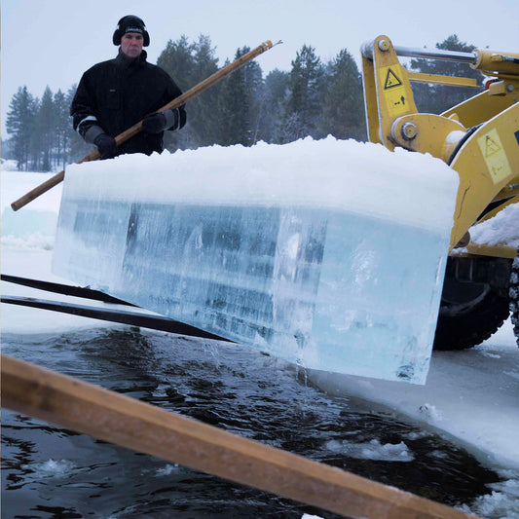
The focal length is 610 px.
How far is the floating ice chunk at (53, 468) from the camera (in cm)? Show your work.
Edge pixels: (23, 467), (76, 467)
Real size ≈ 15.6 cm
Apparent size = 76 - 23 = 53 px
Distance = focal length × real size / apparent size = 610 × 15.6 / 53 = 179.5 cm
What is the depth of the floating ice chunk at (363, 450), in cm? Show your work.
Edge pixels: (326, 447), (411, 452)
Real size ≈ 30.1 cm
Apparent size = √((411 - 326)² + (452 - 447)²) = 85 px
Distance = focal length × real size / apparent size = 610 × 30.1 / 85 = 216.0 cm
